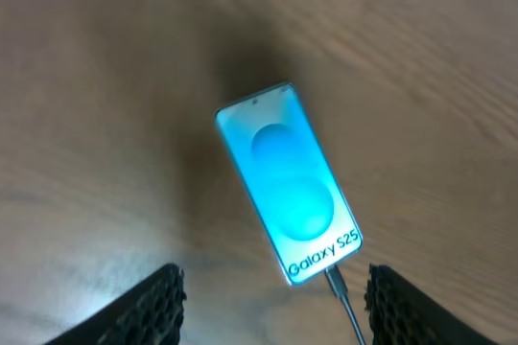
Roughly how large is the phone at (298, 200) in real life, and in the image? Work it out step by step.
True span ≈ 14.3 cm
Edge pixels: (249, 95), (328, 265)
Apparent span = √((328 − 249)² + (265 − 95)²) = 187 px
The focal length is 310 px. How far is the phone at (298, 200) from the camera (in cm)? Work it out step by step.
Distance from the camera = focal length × true span ÷ apparent span = 310 × 14.3 ÷ 187 = 23.7 cm
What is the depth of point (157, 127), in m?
0.224
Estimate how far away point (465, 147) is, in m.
0.304
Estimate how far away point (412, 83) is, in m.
0.293
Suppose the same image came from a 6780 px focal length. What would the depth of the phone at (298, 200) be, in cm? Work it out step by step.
Distance from the camera = focal length × true span ÷ apparent span = 6780 × 14.3 ÷ 187 = 518.5 cm
